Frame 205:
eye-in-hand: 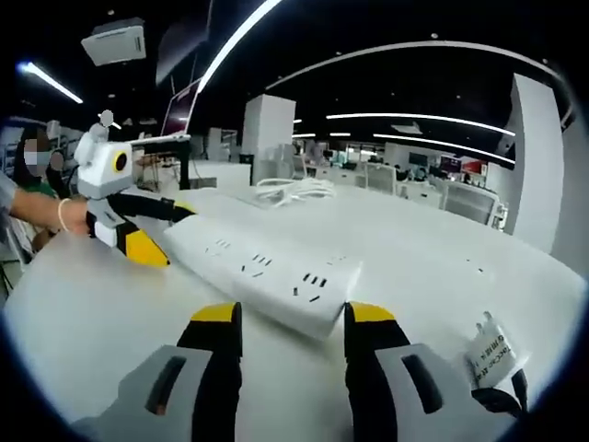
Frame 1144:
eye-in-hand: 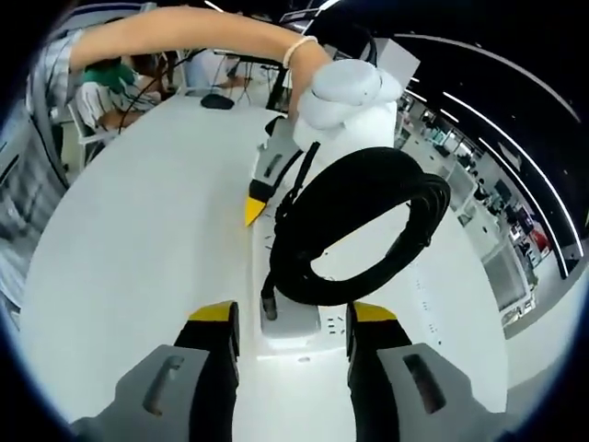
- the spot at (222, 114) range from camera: 0.436 metres
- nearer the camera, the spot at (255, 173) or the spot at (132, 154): the spot at (255, 173)
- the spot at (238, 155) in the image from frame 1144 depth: 0.336 metres
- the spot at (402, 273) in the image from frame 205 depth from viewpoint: 0.197 metres
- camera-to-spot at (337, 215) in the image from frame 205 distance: 0.409 metres
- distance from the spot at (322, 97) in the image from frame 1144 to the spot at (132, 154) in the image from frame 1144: 0.338 metres
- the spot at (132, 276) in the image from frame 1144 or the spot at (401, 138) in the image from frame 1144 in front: the spot at (132, 276) in the image from frame 1144
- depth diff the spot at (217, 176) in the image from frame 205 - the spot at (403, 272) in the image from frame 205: 1.875 metres
